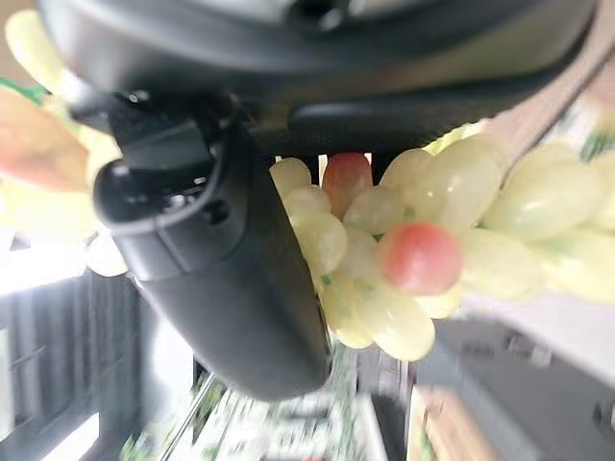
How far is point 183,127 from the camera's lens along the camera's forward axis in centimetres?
4.7

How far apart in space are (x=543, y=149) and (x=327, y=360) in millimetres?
91

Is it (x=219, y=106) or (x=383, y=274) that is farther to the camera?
(x=383, y=274)

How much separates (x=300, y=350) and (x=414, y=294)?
3.5 cm

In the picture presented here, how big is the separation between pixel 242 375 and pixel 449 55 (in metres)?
0.077

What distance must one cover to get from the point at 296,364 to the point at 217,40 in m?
0.070

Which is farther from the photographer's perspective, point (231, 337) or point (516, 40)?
point (231, 337)

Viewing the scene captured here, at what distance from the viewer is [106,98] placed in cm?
4.7

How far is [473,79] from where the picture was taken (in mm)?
50

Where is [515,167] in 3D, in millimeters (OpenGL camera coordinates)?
(68, 24, -94)

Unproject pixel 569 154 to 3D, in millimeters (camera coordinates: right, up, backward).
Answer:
(77, 25, -84)

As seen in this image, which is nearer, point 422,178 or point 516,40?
point 516,40

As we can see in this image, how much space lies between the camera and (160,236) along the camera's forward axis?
50 millimetres

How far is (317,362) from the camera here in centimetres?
8.1

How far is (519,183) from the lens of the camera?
88 mm

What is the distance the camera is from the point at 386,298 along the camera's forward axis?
8.6cm

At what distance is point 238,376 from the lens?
0.240 feet
